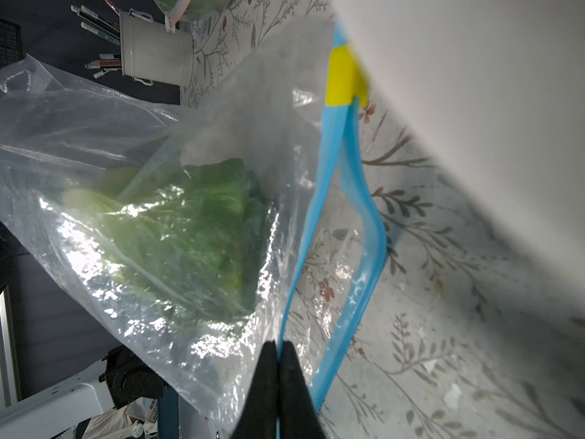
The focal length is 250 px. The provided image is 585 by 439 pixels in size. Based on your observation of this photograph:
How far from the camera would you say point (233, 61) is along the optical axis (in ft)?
0.928

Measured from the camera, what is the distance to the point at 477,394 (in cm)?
9.5

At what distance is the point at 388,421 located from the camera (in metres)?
0.128

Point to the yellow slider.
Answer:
(344, 79)

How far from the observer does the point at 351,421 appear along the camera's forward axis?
14.9 centimetres

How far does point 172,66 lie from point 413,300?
510 millimetres

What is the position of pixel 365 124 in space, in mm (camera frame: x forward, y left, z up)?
(131, -38, 47)

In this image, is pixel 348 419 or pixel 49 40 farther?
pixel 49 40

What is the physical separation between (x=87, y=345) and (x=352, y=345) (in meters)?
0.782

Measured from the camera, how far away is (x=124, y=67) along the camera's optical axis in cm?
40.5

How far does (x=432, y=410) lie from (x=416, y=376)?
12 millimetres

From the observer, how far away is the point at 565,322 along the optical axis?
76 mm

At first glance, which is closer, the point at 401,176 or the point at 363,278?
the point at 401,176

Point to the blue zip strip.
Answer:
(321,182)

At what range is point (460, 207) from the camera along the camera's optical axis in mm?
96

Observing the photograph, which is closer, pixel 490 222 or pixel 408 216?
pixel 490 222

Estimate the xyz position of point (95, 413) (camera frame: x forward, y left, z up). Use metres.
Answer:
(0.352, 0.290, -0.267)

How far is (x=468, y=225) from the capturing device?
0.310 ft
